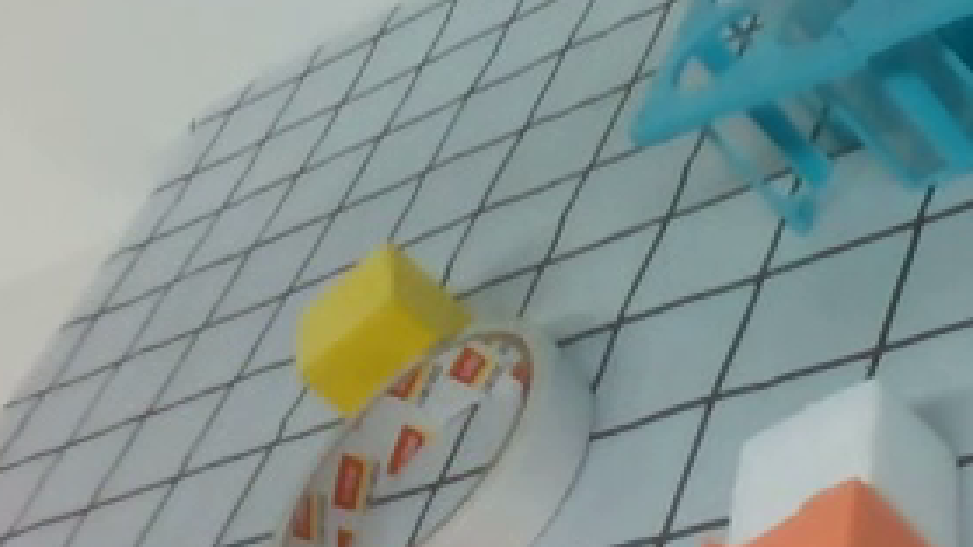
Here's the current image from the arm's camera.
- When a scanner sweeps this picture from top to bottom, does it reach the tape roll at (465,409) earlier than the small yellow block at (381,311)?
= no
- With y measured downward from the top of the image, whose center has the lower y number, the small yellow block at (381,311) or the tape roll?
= the small yellow block
